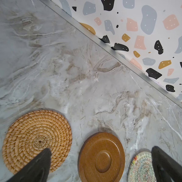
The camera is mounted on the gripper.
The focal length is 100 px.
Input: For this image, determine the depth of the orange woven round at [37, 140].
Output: 18.0 centimeters
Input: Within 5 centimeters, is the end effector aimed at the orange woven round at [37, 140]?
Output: no
